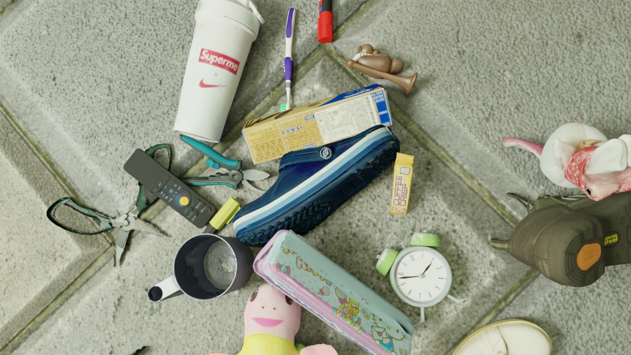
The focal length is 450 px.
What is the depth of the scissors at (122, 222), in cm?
69.6
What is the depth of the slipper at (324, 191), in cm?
62.3
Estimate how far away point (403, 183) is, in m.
0.61
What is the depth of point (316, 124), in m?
0.62
